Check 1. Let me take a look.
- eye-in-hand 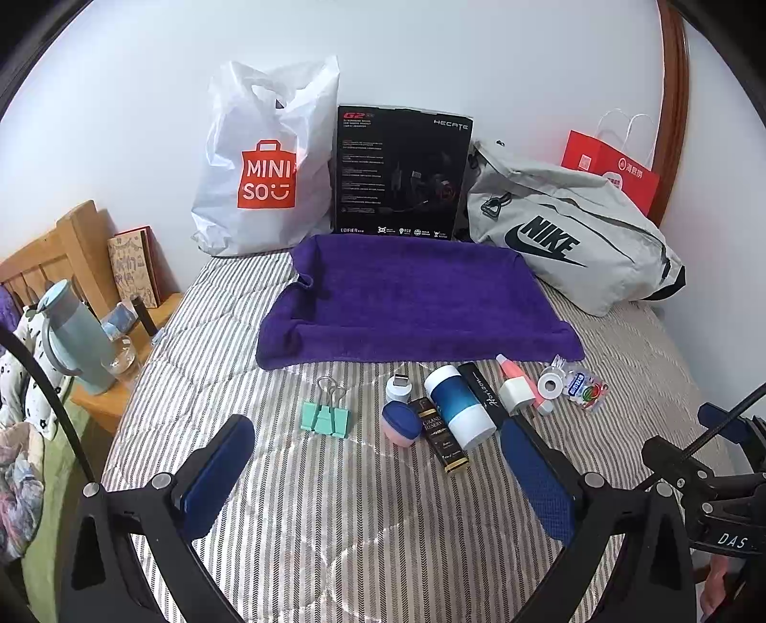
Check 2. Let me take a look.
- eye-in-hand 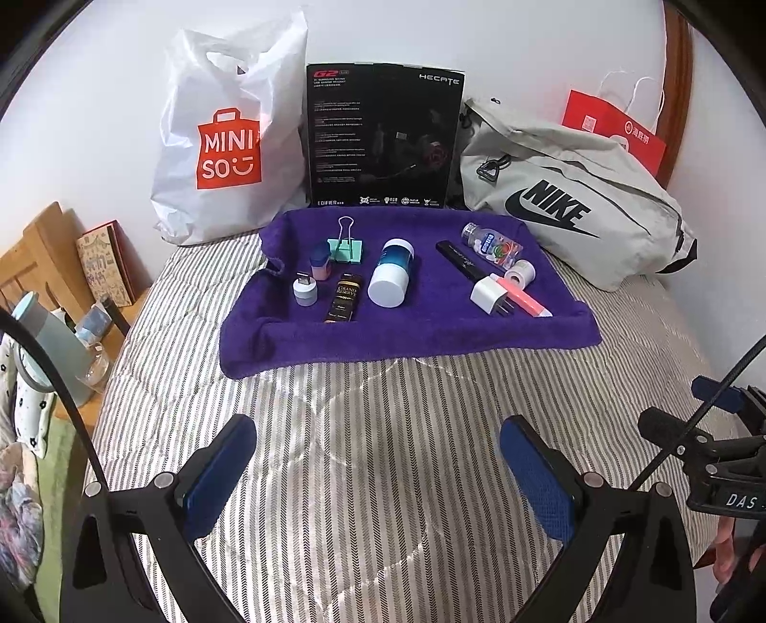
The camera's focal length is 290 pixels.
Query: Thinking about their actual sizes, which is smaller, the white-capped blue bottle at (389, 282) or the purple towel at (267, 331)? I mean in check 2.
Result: white-capped blue bottle
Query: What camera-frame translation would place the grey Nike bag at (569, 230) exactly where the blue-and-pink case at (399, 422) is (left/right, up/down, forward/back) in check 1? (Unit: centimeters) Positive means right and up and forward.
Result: [-27.8, -22.9, -13.8]
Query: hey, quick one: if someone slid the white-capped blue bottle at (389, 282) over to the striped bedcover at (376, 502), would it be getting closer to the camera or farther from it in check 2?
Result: closer
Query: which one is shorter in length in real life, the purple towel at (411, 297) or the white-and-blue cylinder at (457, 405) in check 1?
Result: white-and-blue cylinder
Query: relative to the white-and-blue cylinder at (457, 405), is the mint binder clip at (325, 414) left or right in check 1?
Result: left
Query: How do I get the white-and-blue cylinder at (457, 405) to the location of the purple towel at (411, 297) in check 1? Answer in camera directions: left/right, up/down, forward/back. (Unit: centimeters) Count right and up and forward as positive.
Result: [-2.4, +10.9, +14.3]
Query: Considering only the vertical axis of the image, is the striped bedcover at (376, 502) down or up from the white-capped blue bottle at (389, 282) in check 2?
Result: down
